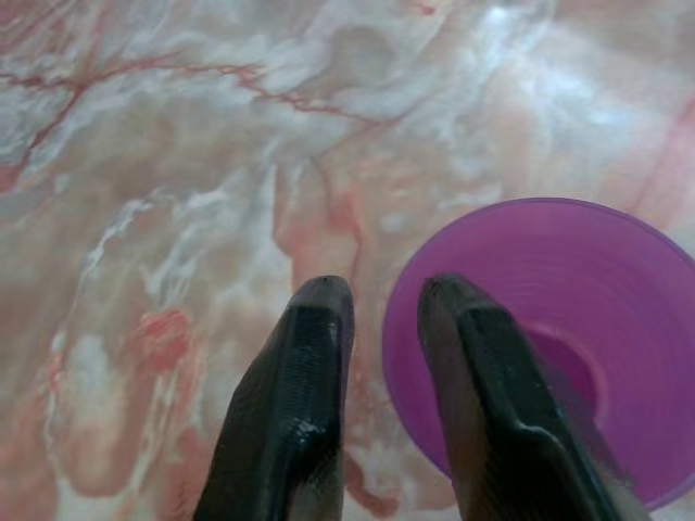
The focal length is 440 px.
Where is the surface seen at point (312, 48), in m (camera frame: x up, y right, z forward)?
(0.149, -0.027, 0.308)

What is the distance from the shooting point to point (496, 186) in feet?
0.698

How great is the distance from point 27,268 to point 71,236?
41 millimetres

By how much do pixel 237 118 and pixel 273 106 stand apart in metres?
0.028

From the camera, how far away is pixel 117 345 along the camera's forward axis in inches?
10.08

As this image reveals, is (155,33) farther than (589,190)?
Yes

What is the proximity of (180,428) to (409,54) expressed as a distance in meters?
0.250

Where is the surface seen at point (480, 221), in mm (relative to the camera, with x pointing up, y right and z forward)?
(11, 37, 123)

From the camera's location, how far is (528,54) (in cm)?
24.0

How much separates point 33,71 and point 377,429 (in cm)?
51.9

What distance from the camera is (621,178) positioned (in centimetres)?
19.4

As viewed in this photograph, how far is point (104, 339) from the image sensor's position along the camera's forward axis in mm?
263

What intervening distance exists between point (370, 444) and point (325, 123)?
18.6 cm

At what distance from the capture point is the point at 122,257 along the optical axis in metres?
0.286

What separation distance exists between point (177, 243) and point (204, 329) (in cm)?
6.6

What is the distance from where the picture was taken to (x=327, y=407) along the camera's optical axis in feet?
0.198

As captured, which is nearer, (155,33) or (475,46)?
(475,46)

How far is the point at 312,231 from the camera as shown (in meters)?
0.240

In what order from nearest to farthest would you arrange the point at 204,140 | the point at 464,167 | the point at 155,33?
1. the point at 464,167
2. the point at 204,140
3. the point at 155,33

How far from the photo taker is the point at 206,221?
0.892 feet

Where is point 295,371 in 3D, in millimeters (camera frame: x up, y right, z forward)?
(-16, -8, 65)

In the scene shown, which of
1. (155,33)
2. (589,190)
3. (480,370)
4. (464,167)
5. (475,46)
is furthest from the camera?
(155,33)

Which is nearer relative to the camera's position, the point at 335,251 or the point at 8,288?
the point at 335,251
